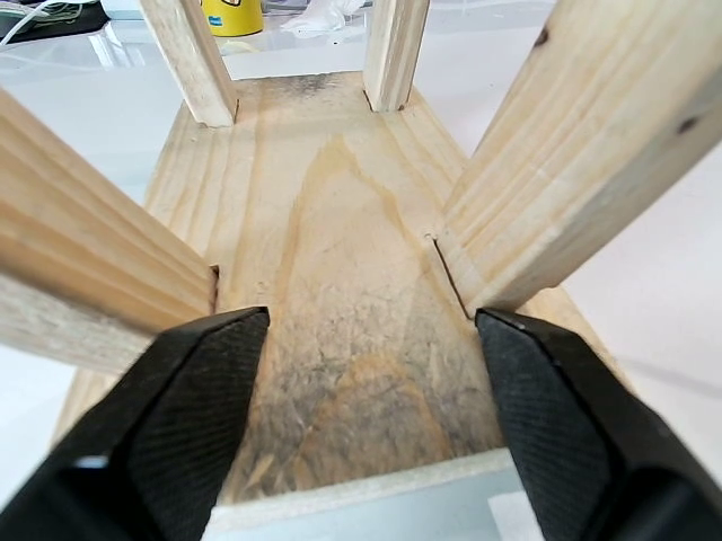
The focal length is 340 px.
[request] Guess how far point x=99, y=228 is from the lens.
[reply] Approximately 3 in
[request] Guess how far point x=300, y=401 is from the lens.
[reply] Approximately 3 in
[request] Guess how far point x=194, y=36 is from the lens.
[reply] Approximately 7 in
